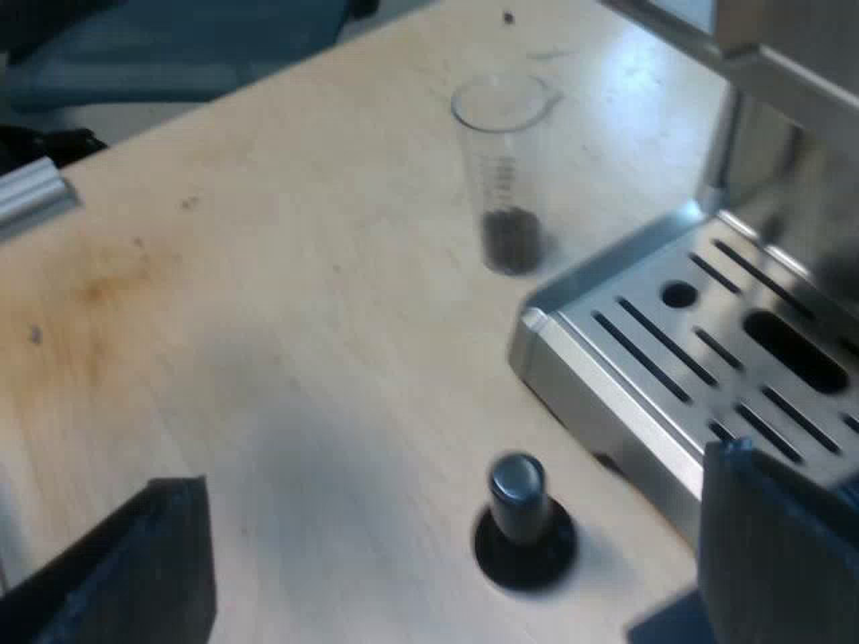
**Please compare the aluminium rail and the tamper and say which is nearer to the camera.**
The tamper.

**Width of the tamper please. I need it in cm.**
~4.5 cm.

